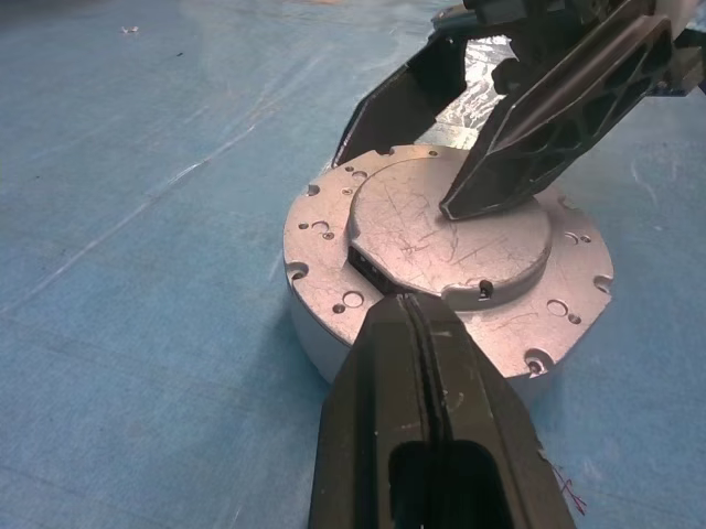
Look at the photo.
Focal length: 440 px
The camera sees the surface at (447, 66) at a depth of 174 millimeters.
The range from the camera to the surface at (138, 83) is 294 millimeters.
The range offset of the surface at (183, 366) beyond the surface at (311, 482) is 22 millimeters.
The camera sees the surface at (374, 208) at a depth of 125 millimeters.
A straight line from the surface at (15, 463) to the surface at (183, 366) would be 48 millimeters long.
The depth of the surface at (383, 245) is 115 millimeters.
The 3D distance between the surface at (374, 208) and the surface at (383, 245) comes to 15 millimeters.
